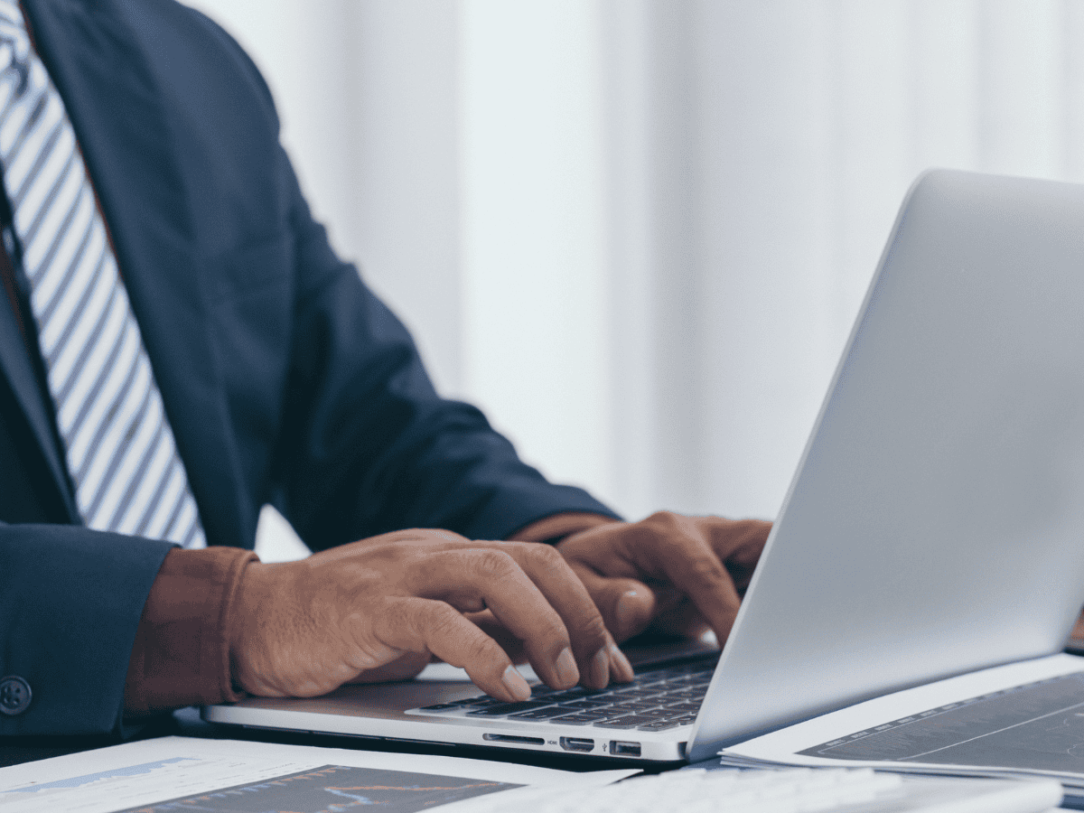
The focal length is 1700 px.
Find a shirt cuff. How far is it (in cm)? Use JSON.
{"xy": [185, 632], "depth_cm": 78.9}
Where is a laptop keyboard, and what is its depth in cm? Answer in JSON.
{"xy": [605, 704], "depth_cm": 74.4}
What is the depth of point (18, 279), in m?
1.10
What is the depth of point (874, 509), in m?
0.67
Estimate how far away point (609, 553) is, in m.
0.97
